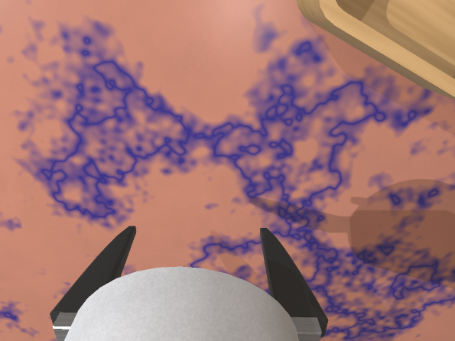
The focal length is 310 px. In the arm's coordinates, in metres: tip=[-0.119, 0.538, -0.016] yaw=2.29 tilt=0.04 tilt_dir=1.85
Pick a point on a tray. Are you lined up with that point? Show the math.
Tray: pixel (394, 15)
Spot straight below the gripper: (200, 171)
Gap right in the image ≈ 0.102 m
Gap up in the image ≈ 0.093 m
Image right, in the arm's axes = (cos(yaw), sin(yaw)) = (cos(2.29), sin(2.29)) = (-0.659, 0.752)
Image up, in the arm's axes = (-sin(yaw), cos(yaw)) = (-0.752, -0.659)
Move = gap right × image right + gap up × image up = 0.102 × (-0.659, 0.752) + 0.093 × (-0.752, -0.659) = (-0.137, 0.015) m
New position = tip + move = (-0.119, 0.538) + (-0.137, 0.015) = (-0.256, 0.553) m
Distance to move = √((-0.137)² + 0.015²) = 0.138 m
Lined up (within 0.02 m)? 0.138 ≥ 0.02, so no
